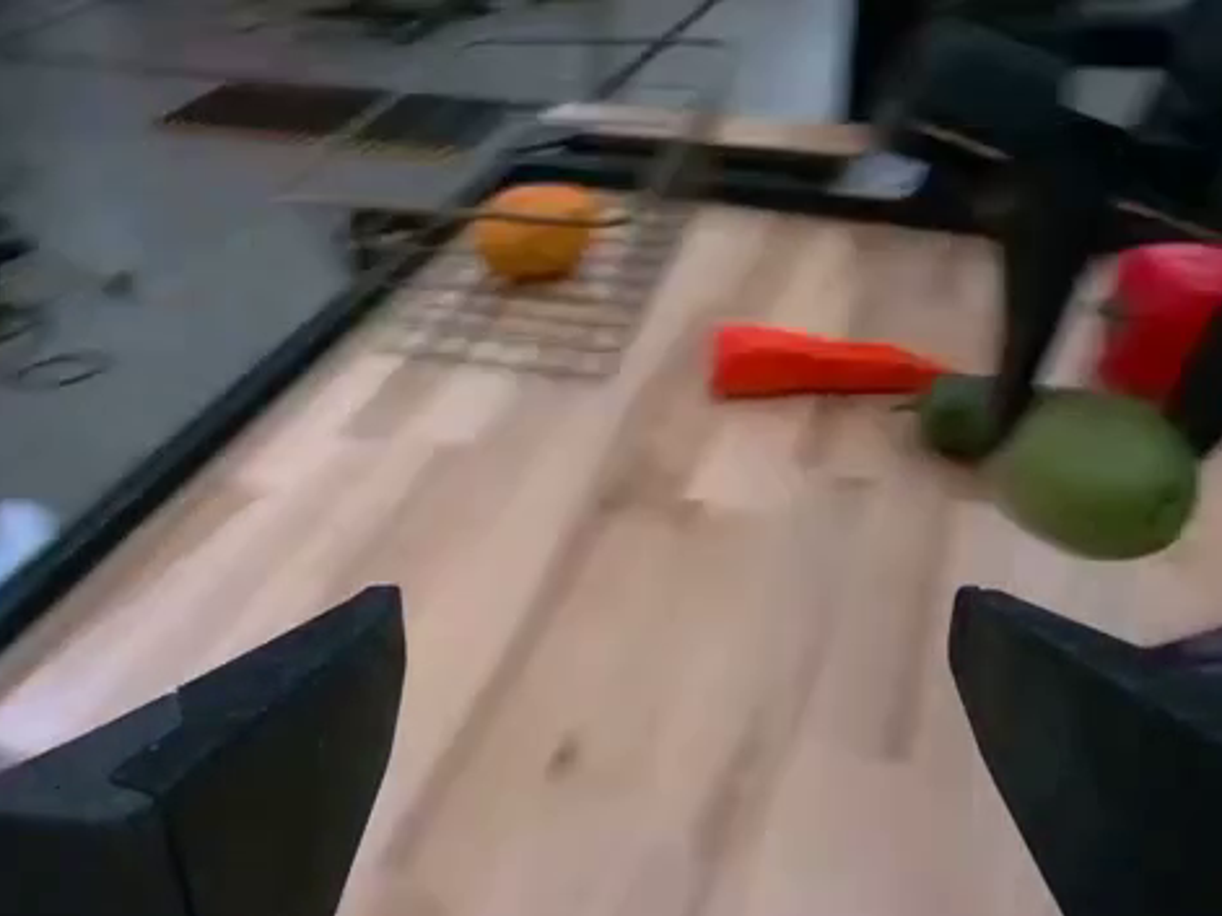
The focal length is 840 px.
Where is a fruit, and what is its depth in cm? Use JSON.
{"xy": [1093, 468], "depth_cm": 22.5}
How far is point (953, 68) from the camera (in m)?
0.216
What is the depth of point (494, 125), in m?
3.009
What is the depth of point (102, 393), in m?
2.042
